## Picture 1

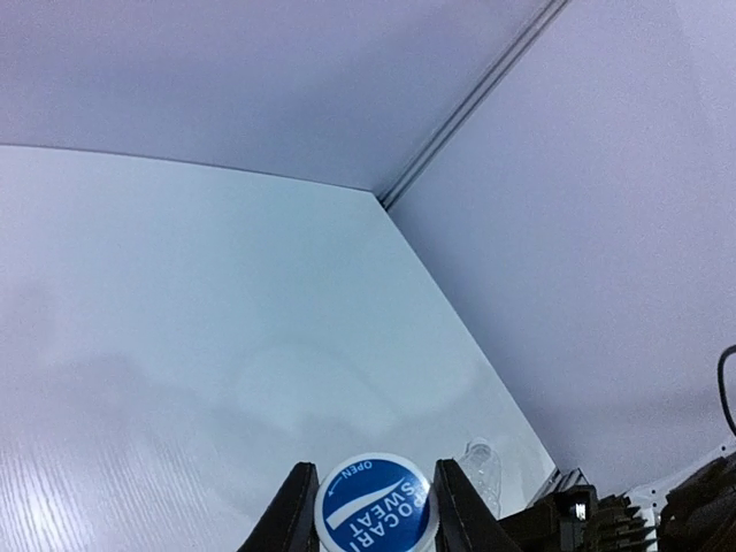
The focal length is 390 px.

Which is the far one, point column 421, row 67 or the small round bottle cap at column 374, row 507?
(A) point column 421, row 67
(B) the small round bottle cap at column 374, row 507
(A)
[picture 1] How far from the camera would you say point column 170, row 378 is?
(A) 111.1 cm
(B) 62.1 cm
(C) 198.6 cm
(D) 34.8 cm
(D)
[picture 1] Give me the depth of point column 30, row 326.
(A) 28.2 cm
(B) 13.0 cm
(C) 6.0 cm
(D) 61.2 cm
(A)
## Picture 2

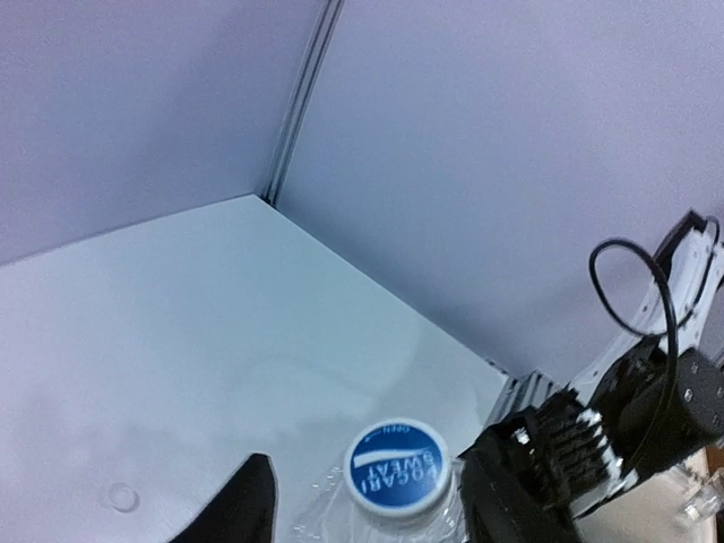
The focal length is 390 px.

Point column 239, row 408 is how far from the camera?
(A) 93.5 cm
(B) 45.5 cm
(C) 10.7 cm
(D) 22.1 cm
(B)
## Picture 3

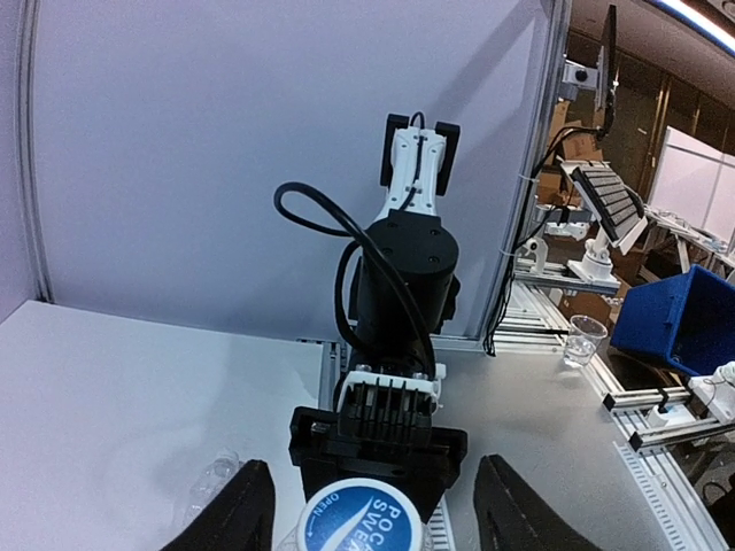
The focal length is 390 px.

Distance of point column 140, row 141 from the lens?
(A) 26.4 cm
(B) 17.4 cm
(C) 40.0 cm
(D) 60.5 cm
(D)
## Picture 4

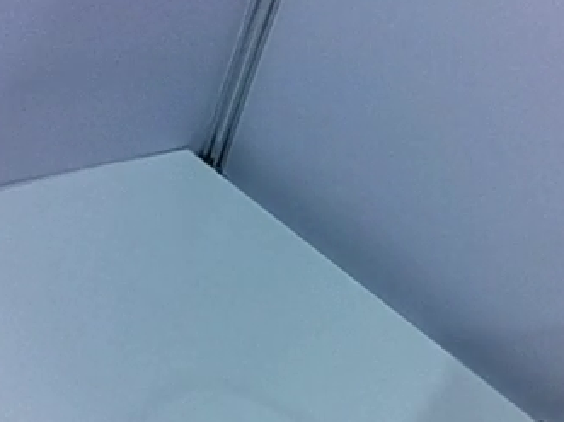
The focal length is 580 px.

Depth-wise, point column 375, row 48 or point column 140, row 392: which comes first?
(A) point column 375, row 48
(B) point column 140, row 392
(B)
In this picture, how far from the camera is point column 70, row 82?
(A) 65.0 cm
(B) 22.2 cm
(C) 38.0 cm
(A)
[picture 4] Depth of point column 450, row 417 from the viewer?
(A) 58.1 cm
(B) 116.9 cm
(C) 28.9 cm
(A)
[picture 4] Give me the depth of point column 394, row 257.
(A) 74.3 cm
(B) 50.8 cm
(A)
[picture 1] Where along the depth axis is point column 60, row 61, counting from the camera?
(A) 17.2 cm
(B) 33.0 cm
(B)
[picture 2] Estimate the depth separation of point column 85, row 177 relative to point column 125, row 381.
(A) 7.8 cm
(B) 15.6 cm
(A)
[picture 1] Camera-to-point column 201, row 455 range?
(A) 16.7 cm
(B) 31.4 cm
(B)
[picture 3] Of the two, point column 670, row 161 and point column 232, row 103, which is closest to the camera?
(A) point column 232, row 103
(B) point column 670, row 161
(A)
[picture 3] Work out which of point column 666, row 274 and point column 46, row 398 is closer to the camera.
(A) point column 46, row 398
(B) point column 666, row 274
(A)
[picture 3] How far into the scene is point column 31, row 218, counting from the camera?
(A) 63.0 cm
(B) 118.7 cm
(A)
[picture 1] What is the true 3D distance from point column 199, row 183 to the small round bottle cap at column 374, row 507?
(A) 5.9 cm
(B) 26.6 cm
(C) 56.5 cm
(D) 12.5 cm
(C)
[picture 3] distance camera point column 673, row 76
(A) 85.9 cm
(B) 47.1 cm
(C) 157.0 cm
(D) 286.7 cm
(D)
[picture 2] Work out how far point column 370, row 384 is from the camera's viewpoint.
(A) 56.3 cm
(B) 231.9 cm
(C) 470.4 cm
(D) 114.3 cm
(A)
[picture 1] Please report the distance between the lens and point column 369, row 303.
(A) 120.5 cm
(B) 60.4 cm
(B)
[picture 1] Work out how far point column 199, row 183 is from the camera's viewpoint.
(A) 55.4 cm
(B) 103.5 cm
(A)
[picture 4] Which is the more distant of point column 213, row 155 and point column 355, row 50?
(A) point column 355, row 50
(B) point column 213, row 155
(B)
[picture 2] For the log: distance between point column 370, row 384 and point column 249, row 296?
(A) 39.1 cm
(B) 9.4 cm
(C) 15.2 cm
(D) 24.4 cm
(D)
